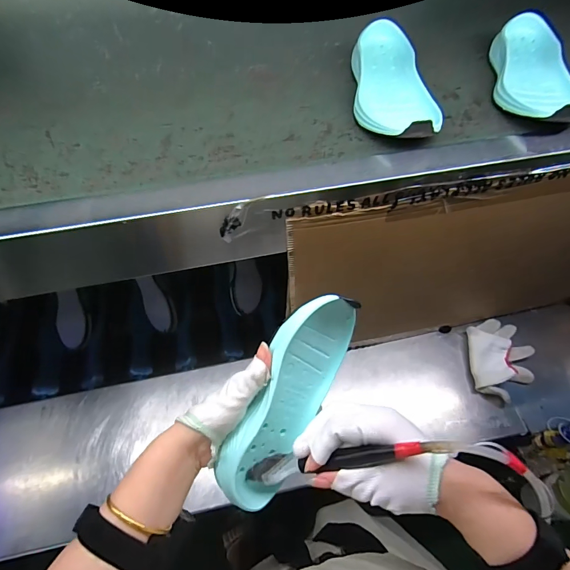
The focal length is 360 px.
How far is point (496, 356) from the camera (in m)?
0.656
